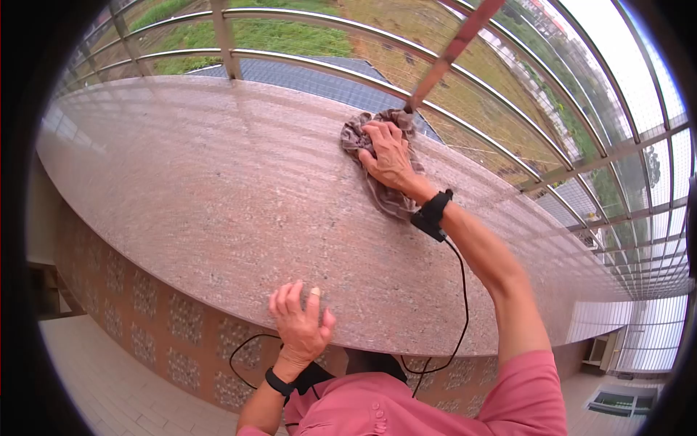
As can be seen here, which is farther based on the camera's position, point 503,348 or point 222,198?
point 222,198

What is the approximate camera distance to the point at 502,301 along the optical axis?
0.775 feet

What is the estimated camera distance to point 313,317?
314 mm

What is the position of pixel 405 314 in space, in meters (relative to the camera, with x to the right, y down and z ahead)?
(0.075, 0.164, 0.393)

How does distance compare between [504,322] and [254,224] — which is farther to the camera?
[254,224]

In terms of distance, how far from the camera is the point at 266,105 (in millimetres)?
386

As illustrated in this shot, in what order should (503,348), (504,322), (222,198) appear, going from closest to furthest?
(503,348)
(504,322)
(222,198)

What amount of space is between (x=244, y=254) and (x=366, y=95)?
0.405 metres

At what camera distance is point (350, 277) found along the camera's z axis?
1.237ft

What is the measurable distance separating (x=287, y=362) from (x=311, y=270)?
0.553 feet

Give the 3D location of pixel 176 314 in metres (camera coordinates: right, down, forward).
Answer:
(-1.017, 0.468, 0.810)

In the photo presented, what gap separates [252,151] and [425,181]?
317 millimetres

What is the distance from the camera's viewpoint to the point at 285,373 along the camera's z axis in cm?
30.2

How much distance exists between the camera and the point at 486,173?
0.508 m

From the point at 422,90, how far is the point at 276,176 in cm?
31.4

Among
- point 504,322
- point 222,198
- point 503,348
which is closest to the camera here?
point 503,348

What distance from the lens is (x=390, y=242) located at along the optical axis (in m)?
0.405

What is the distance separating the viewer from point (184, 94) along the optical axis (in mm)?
332

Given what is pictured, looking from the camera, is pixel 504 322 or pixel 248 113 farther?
pixel 248 113

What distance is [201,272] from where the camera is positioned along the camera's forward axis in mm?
308

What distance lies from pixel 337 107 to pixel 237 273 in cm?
38.2

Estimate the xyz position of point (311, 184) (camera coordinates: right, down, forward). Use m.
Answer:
(-0.095, -0.076, 0.386)

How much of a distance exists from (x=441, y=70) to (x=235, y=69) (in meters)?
0.437
